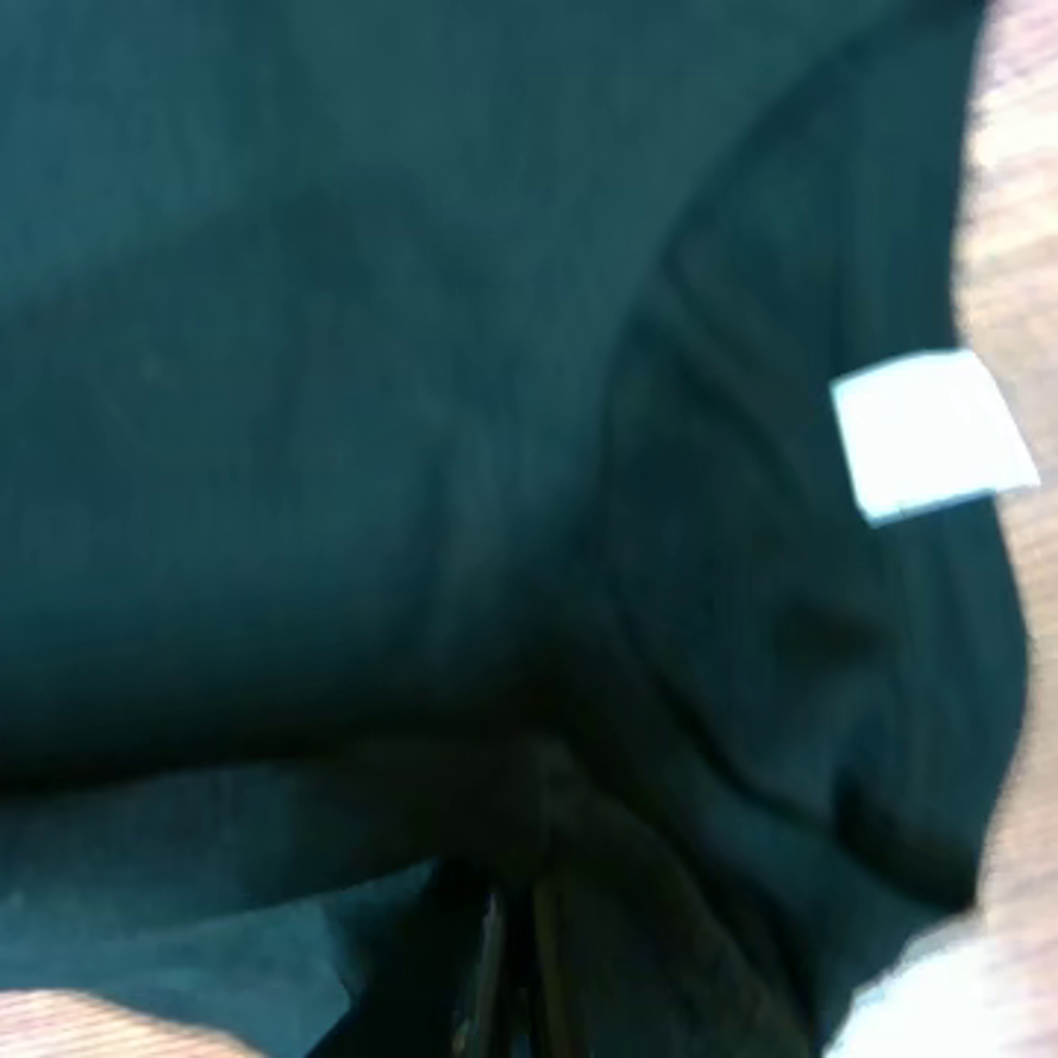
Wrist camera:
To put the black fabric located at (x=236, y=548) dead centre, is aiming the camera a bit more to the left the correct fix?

yes

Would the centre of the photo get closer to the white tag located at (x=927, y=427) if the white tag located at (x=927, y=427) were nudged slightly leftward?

yes

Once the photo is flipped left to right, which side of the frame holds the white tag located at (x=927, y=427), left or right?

left

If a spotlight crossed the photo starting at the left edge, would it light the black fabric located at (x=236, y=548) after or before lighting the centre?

before

